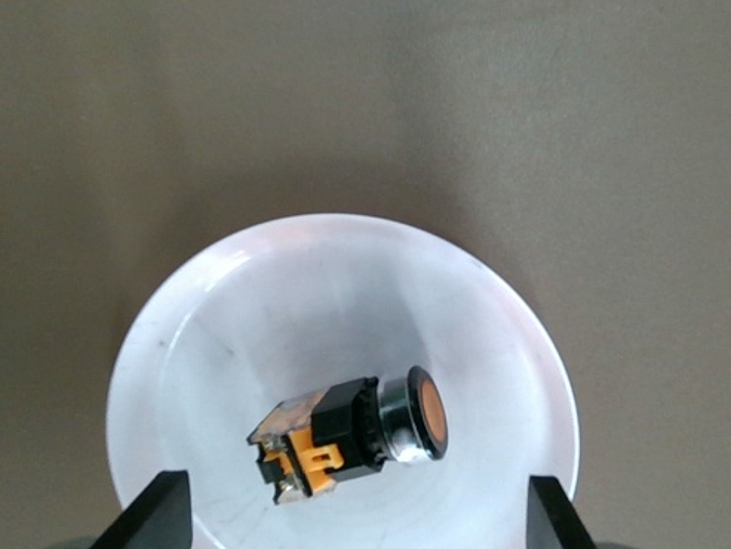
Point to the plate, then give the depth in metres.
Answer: (175, 339), 0.238 m
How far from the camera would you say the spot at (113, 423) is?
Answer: About 0.232 m
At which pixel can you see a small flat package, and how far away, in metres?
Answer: Not found
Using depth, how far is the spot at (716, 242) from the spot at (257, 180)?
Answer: About 0.180 m
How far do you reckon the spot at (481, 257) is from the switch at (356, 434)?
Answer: About 0.082 m
